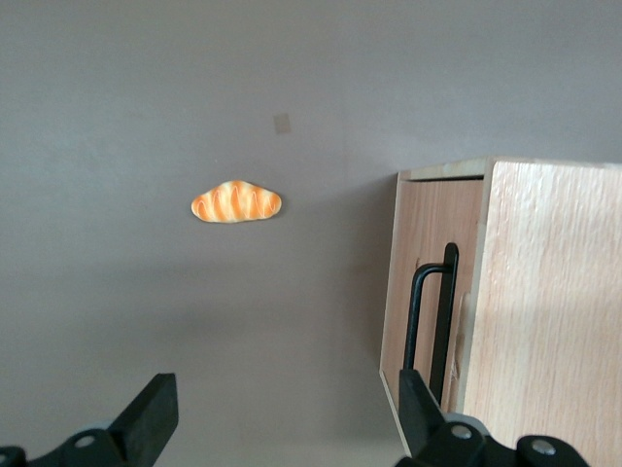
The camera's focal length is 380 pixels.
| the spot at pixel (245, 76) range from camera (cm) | 57.3 |
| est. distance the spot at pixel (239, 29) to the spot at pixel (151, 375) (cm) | 57.5 |
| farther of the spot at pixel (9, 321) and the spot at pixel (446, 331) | spot at pixel (9, 321) |
